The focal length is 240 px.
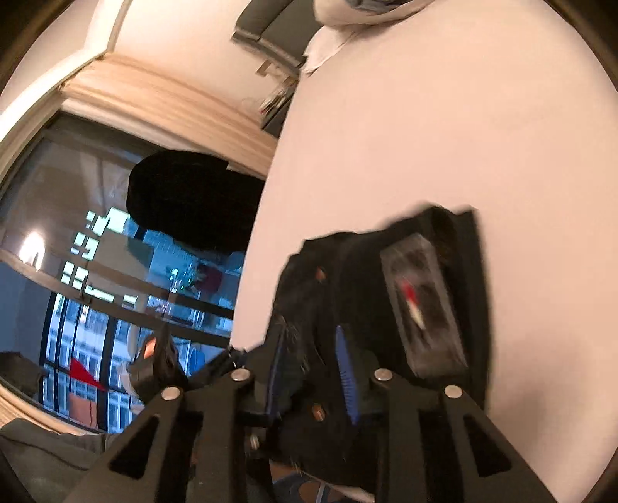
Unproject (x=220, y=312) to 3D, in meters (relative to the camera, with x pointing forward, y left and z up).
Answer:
(1.786, 0.706, -0.363)

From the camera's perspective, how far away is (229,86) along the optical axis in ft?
5.464

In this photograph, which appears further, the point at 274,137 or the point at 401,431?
the point at 274,137

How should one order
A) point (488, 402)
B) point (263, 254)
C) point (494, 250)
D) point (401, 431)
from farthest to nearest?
point (263, 254)
point (494, 250)
point (488, 402)
point (401, 431)

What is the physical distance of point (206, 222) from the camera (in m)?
1.098

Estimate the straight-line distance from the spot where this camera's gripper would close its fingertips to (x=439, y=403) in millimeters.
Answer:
79

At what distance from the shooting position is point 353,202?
0.292m

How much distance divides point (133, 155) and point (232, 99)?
106.6 cm

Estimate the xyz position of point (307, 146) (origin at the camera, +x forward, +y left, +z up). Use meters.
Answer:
(0.521, 0.005, 0.289)

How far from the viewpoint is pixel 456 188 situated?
0.168 m

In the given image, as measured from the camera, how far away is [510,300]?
0.110 m

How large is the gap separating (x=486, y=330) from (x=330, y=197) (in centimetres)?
27.8

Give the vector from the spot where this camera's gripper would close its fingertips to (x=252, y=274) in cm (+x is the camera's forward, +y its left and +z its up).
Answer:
(34.7, 11.6, 2.2)

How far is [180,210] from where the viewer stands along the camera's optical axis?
1.032 meters

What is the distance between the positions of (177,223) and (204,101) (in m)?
1.270

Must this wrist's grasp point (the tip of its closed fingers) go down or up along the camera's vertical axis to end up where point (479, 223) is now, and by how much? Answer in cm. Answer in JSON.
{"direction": "up", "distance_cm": 6.9}

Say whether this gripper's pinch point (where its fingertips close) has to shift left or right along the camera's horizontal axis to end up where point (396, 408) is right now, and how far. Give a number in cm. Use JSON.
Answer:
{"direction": "right", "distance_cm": 2.7}

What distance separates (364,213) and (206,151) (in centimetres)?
167.5

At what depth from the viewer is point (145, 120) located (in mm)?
1178

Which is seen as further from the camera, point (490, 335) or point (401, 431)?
point (490, 335)

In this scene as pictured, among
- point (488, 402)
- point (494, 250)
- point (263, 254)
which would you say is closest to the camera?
point (488, 402)

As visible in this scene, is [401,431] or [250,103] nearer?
[401,431]

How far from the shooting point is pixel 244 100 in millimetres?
1822

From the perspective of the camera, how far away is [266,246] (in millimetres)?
472

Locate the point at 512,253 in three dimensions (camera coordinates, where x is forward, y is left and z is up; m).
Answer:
(0.115, -0.136, 0.009)

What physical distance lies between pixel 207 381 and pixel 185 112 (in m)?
1.977

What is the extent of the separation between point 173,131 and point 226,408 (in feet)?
6.165
